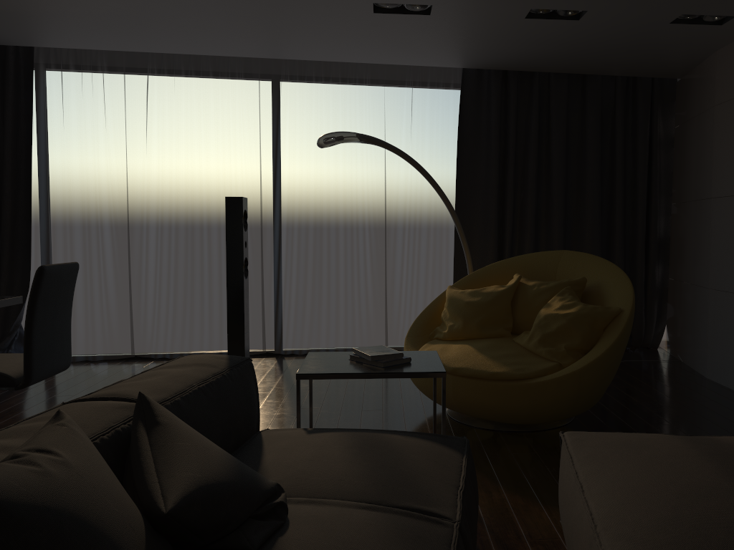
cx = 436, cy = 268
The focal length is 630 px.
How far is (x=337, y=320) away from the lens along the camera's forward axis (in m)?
5.70

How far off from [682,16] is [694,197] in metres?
1.65

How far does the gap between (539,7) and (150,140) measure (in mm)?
3393

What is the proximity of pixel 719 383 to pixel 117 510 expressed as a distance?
4493 millimetres

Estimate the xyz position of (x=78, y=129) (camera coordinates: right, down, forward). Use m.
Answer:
(-3.00, -1.17, 5.28)

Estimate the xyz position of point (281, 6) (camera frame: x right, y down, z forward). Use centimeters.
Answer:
(-95, -161, 386)

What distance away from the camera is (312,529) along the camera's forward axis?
1434mm

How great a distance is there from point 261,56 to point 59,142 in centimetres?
189

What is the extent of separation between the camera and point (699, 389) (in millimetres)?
4552

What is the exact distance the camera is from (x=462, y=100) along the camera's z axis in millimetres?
5468

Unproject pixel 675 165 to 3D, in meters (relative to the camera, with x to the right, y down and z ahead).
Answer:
(2.19, -0.95, 5.76)

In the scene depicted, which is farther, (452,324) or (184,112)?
(184,112)

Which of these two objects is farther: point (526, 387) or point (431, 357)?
point (526, 387)

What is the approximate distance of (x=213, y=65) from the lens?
543 cm

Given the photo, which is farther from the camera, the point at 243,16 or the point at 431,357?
the point at 243,16

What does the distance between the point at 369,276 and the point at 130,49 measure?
8.60 feet

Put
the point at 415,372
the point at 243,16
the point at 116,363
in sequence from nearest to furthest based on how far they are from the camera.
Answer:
the point at 415,372 < the point at 243,16 < the point at 116,363

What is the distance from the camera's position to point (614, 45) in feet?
15.2

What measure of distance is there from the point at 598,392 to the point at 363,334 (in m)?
2.88

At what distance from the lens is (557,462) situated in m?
3.08

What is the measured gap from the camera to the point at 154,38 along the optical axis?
4.52 m

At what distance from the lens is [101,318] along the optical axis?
5389 millimetres

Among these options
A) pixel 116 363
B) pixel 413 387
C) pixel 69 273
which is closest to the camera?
pixel 69 273
